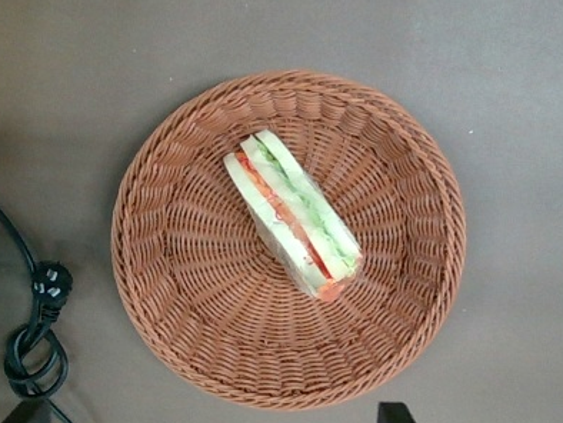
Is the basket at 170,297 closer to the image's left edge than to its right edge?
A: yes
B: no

A

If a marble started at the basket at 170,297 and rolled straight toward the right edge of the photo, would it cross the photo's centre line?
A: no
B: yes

B

